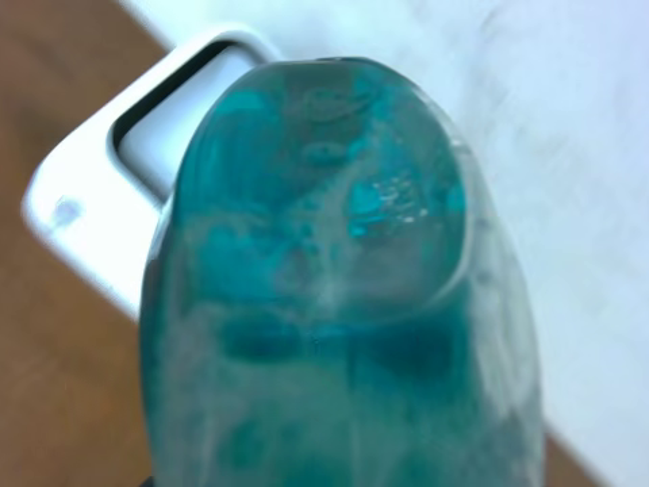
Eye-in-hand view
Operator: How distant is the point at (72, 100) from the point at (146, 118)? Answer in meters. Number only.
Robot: 0.09
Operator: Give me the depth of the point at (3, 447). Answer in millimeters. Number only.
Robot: 175
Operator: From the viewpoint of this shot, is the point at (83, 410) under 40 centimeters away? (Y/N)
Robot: Y.
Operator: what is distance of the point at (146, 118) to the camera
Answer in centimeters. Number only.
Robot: 17
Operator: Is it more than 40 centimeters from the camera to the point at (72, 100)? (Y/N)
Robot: N.
